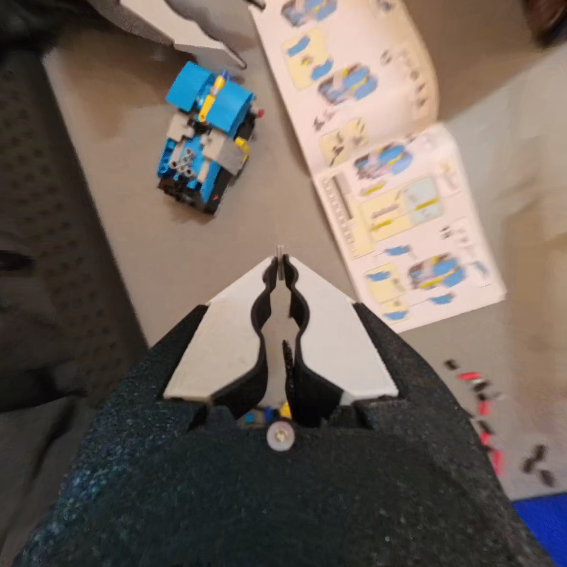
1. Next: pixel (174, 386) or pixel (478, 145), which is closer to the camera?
pixel (174, 386)
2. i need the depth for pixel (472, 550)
approx. 3.8 cm
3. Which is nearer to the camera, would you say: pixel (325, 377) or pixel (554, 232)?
pixel (325, 377)
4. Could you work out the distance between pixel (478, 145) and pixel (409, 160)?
approx. 6.8 cm
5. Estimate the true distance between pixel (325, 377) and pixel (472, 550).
approx. 3.8 cm
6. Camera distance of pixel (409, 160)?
approx. 22.5 cm
